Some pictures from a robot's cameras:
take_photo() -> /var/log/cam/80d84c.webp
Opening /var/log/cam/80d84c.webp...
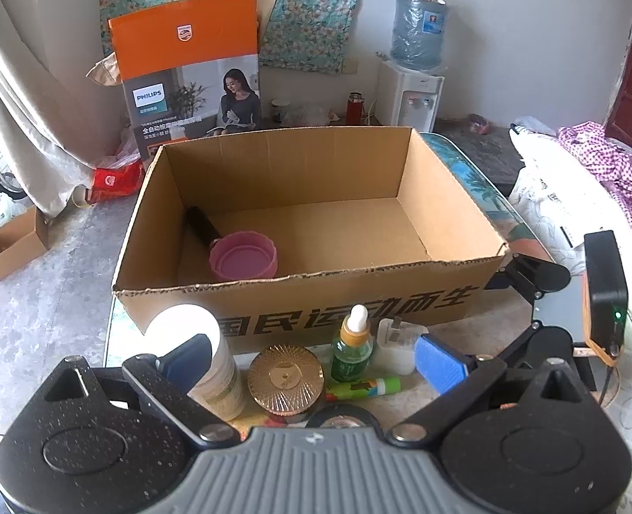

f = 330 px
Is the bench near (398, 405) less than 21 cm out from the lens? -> no
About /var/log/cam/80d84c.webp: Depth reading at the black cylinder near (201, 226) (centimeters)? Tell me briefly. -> 38.4 cm or so.
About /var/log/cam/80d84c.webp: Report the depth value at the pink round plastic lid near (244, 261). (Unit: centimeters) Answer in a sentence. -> The depth is 35.7 cm.
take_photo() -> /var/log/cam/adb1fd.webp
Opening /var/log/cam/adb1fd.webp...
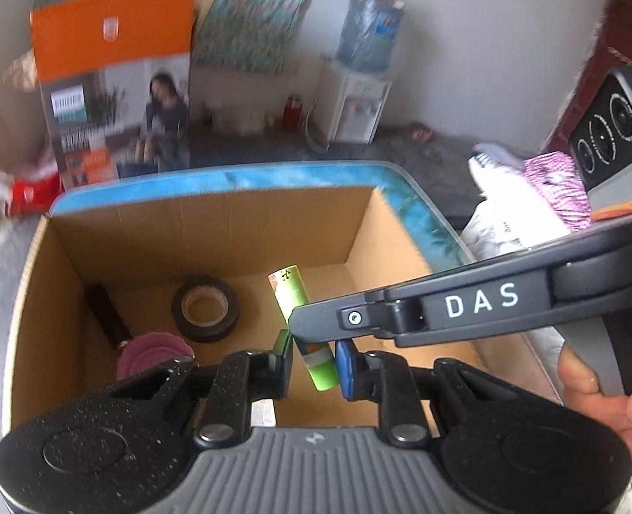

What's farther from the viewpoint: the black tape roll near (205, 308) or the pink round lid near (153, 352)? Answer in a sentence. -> The black tape roll is deeper.
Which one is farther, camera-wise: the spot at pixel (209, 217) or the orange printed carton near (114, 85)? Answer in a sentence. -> The orange printed carton near (114, 85) is further.
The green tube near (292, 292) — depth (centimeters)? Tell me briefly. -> Approximately 15.3 cm.
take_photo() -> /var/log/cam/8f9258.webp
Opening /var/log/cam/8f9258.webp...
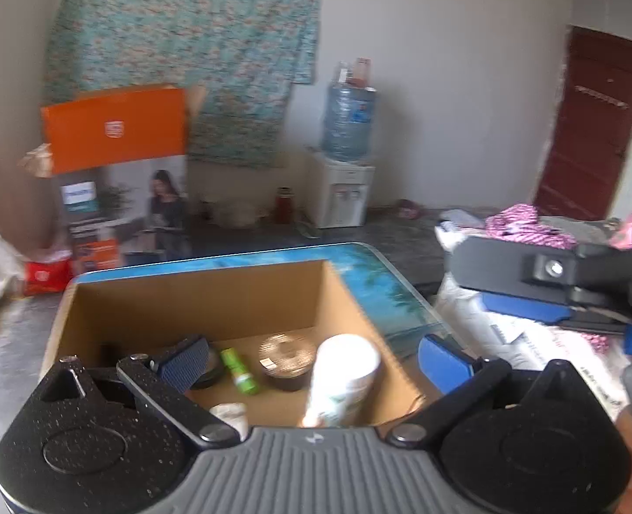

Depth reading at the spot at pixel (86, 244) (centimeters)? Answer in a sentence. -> Its depth is about 91.7 cm.
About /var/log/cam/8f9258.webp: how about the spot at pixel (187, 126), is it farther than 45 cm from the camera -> yes
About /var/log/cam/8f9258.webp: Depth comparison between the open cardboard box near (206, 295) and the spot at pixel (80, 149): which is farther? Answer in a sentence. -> That's the spot at pixel (80, 149).
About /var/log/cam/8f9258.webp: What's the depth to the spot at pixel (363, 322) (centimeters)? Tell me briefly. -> Around 33.9 cm.
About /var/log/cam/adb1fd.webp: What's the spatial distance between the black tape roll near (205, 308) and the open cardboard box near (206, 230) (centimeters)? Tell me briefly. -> Estimated: 8.0 cm.
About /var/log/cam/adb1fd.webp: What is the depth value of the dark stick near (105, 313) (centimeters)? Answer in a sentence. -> I'd estimate 27.1 cm.
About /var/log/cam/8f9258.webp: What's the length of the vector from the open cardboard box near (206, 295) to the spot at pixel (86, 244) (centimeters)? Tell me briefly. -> Best guess: 85.2 cm.
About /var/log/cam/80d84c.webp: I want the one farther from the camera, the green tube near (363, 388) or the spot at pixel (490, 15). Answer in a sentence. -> The spot at pixel (490, 15) is the farther one.
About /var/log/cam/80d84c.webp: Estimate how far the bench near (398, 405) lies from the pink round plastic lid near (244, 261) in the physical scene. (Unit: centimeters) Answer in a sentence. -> That's roughly 22.0 cm.
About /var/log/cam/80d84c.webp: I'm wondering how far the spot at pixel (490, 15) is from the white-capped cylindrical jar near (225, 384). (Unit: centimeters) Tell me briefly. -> Just about 213.3 cm.
